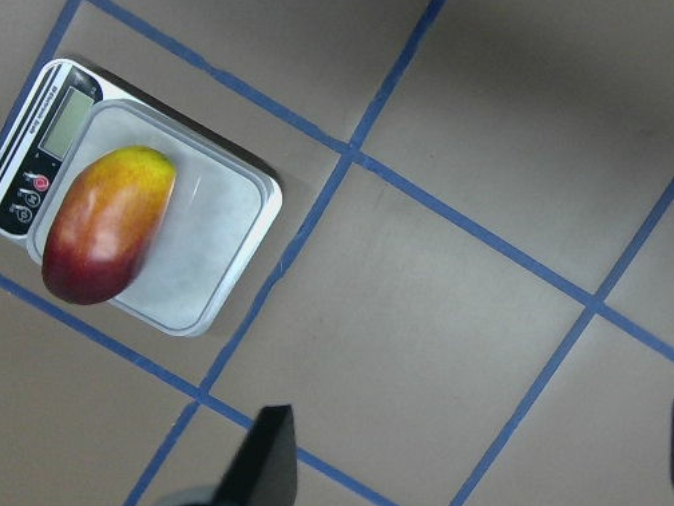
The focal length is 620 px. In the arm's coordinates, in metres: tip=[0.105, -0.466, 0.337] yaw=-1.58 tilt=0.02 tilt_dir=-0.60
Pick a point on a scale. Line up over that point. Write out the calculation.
Scale: pixel (80, 111)
Spot straight below the gripper: (444, 224)
Error right in the image ≈ -0.273 m
Error up in the image ≈ 0.094 m
Image right, in the arm's axes = (cos(yaw), sin(yaw)) = (cos(-1.58), sin(-1.58)) = (-0.009, -1.000)
Image up, in the arm's axes = (-sin(yaw), cos(yaw)) = (1.000, -0.009)
Move = error right × image right + error up × image up = -0.273 × (-0.009, -1.000) + 0.094 × (1.000, -0.009) = (0.096, 0.272) m
New position = tip + move = (0.105, -0.466) + (0.096, 0.272) = (0.201, -0.194) m
Length of the move = √(0.096² + 0.272²) = 0.288 m
Already lined up (within 0.02 m)? 0.288 ≥ 0.02, so no
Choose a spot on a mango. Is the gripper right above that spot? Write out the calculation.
Mango: pixel (113, 208)
Spot straight below the gripper: (444, 224)
Error right in the image ≈ -0.217 m
Error up in the image ≈ 0.029 m
Image right, in the arm's axes = (cos(yaw), sin(yaw)) = (cos(-1.58), sin(-1.58)) = (-0.009, -1.000)
Image up, in the arm's axes = (-sin(yaw), cos(yaw)) = (1.000, -0.009)
Move = error right × image right + error up × image up = -0.217 × (-0.009, -1.000) + 0.029 × (1.000, -0.009) = (0.031, 0.217) m
New position = tip + move = (0.105, -0.466) + (0.031, 0.217) = (0.136, -0.249) m
Length of the move = √(0.031² + 0.217²) = 0.219 m
Lined up (within 0.02 m)? 0.219 ≥ 0.02, so no
